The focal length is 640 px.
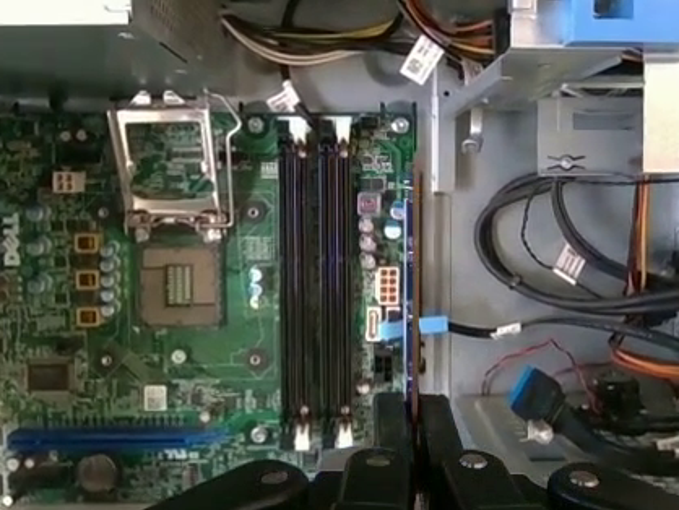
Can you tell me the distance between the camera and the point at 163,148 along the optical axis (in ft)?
1.059

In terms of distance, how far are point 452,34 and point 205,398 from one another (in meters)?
0.218

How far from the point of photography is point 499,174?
33.5 cm

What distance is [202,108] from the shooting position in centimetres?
29.4

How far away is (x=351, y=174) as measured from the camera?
0.321 metres

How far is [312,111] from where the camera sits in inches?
12.92

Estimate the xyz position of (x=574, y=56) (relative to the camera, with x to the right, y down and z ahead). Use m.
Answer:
(0.069, -0.058, 0.181)

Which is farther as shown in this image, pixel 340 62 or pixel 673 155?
pixel 340 62

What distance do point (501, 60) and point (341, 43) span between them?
0.485 ft

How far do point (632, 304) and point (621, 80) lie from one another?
12.5 centimetres

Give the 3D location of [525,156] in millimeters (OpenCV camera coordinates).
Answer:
(98, -52, 333)

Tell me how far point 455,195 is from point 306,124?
89mm

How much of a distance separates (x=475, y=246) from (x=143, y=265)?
171 millimetres

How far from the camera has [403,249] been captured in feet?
1.063

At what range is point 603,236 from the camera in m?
0.334

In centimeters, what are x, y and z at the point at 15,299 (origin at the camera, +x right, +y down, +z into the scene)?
(-16.4, 2.2, 33.3)

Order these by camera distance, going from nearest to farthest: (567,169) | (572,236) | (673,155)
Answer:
(673,155) < (567,169) < (572,236)

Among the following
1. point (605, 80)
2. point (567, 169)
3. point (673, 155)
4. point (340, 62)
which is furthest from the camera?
point (340, 62)

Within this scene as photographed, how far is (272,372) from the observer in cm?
33.5

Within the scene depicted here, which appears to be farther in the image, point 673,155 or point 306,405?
point 306,405

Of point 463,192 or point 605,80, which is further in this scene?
point 463,192

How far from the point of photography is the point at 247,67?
1.073 ft

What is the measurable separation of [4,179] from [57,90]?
0.057m
